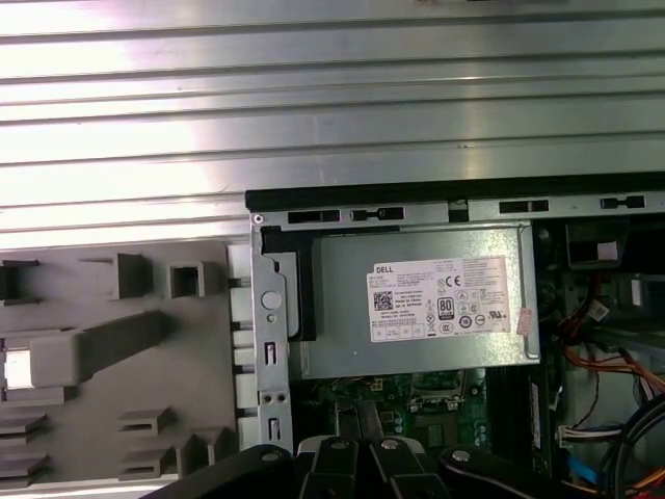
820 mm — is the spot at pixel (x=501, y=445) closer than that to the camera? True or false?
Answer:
true
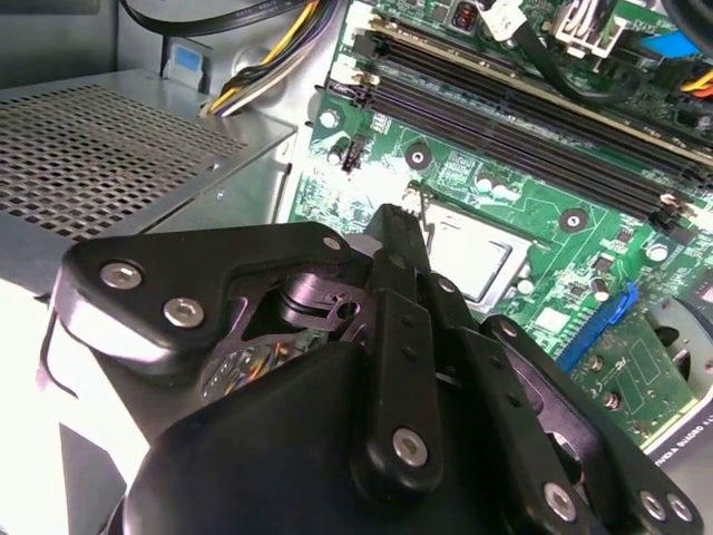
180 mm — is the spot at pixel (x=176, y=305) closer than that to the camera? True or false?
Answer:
true
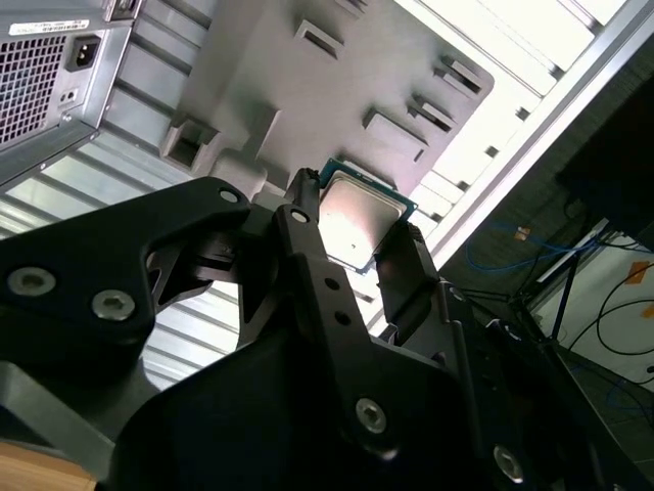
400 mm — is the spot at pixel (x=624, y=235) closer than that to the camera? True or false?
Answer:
false
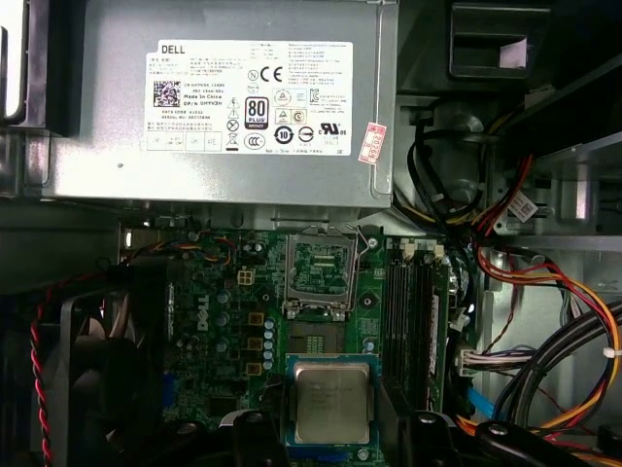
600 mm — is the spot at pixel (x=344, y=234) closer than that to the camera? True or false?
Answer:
true
